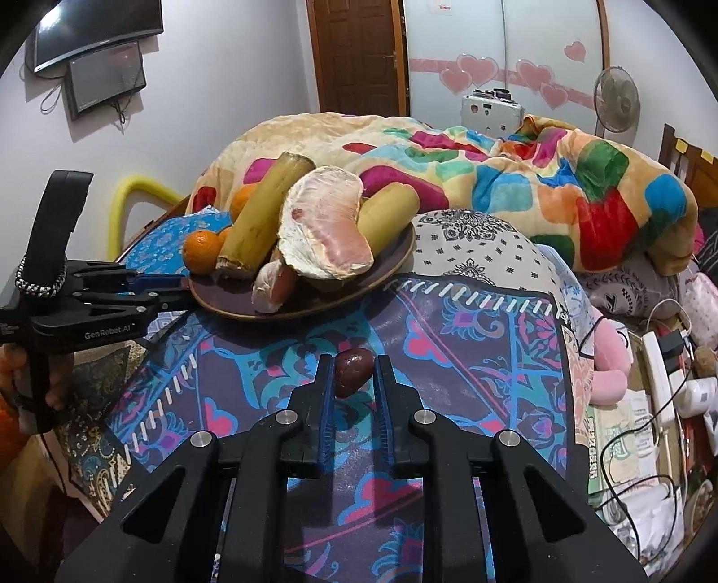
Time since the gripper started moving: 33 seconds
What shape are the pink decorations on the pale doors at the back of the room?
They are heart-shaped.
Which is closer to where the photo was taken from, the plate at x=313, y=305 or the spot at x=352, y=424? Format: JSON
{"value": "spot at x=352, y=424"}
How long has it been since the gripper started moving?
It has been 33 seconds since the gripper started moving.
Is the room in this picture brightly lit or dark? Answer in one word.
Bright
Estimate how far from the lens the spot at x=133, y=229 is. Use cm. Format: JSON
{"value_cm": 99.4}
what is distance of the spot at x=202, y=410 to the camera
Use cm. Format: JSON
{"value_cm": 13.2}
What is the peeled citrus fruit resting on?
It is resting with other food on a brown plate.
